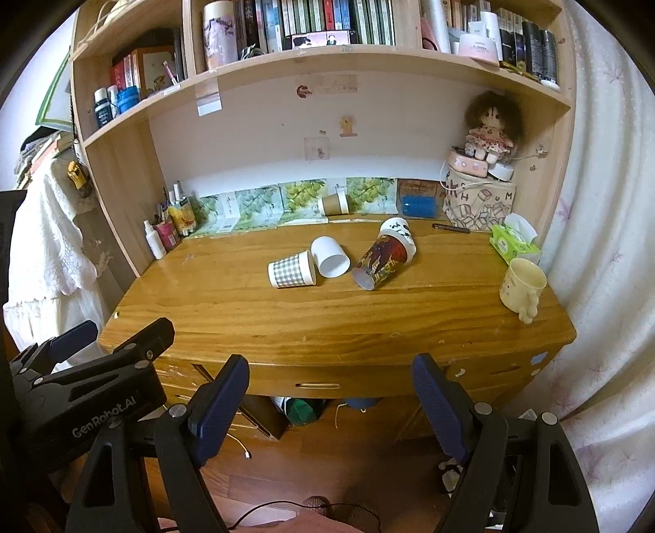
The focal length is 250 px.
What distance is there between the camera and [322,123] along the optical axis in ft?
1.97

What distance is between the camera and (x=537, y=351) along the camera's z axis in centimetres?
37.7

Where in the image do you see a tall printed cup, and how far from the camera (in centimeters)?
(382, 258), 47.5 centimeters

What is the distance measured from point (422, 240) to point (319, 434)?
855mm

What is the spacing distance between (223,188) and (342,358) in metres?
0.67

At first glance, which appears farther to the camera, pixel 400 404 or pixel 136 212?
pixel 400 404

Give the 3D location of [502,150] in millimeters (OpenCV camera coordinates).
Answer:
(454, -372, 483)

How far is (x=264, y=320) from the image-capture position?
464 mm

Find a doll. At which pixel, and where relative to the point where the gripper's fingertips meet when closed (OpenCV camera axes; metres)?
(489, 141), offset (0.420, -0.432, 0.362)

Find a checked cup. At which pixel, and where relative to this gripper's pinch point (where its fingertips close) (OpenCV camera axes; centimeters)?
(291, 269), offset (-7.9, -7.6, 35.5)

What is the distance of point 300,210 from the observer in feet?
2.60

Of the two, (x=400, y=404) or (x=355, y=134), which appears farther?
(x=400, y=404)

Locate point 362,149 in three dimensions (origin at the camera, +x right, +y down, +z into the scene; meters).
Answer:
(0.089, -0.406, 0.648)

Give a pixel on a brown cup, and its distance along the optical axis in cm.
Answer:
(333, 203), 70.8 cm

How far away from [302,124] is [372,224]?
1.168 ft

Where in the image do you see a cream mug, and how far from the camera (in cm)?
[522, 287], 37.8 cm

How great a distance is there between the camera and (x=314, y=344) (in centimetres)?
41.9

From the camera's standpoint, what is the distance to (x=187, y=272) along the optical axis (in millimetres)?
600

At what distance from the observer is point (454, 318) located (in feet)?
1.42

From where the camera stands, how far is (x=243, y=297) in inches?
20.26

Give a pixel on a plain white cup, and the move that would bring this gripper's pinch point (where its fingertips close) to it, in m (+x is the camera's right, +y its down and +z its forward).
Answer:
[328,257], offset (-0.007, -0.102, 0.376)

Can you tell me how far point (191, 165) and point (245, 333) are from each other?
2.042ft

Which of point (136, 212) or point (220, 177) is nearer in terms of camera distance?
point (136, 212)
